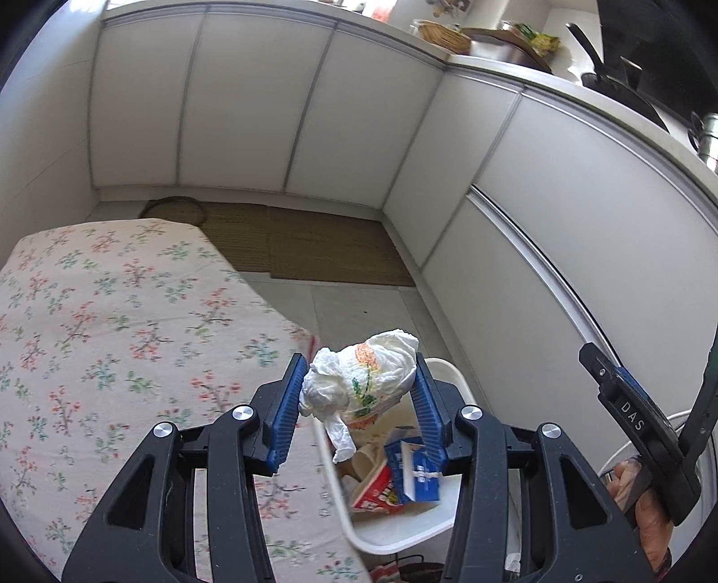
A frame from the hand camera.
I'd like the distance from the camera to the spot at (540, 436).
60 mm.
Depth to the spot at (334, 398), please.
100 mm.
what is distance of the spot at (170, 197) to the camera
800 mm.
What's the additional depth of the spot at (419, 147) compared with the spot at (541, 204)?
392 mm.
